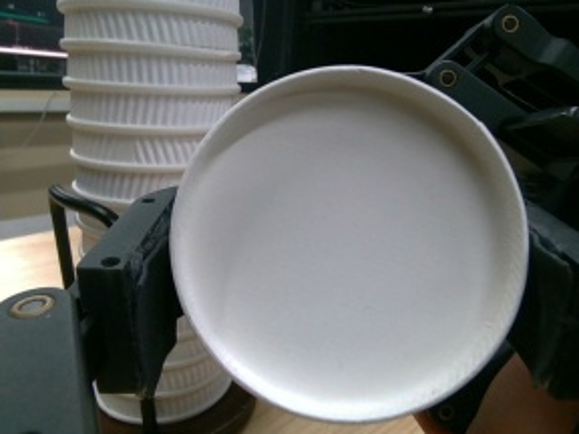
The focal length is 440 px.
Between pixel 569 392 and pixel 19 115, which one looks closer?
pixel 569 392

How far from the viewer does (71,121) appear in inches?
7.16

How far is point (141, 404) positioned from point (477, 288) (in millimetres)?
177

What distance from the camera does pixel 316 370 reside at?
0.08m

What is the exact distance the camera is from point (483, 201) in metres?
0.08

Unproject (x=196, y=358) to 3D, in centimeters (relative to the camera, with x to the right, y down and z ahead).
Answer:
(-4.6, 7.0, 21.5)

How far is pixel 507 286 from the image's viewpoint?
0.08m

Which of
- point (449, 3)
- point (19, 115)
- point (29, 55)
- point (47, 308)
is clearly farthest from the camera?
point (29, 55)

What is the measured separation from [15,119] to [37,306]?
5.117 ft

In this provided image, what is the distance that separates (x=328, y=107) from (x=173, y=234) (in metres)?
0.04

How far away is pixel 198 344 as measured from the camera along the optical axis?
214mm

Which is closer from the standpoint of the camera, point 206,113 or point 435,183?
point 435,183

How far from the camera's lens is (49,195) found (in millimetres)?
200

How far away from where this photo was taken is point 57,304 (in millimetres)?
68

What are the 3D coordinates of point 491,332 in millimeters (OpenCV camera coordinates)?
(36, 20, 77)

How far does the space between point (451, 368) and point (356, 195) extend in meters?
0.04

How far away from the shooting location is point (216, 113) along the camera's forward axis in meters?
0.19

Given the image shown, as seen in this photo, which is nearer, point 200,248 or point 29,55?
point 200,248

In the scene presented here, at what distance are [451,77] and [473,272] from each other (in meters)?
0.08

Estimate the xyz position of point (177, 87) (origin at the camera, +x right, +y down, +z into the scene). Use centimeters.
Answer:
(-4.4, -5.1, 17.1)

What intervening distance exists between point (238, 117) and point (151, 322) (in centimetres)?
4.1

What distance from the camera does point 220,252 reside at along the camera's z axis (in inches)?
3.32

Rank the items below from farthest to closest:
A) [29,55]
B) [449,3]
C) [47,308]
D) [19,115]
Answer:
[29,55]
[19,115]
[449,3]
[47,308]
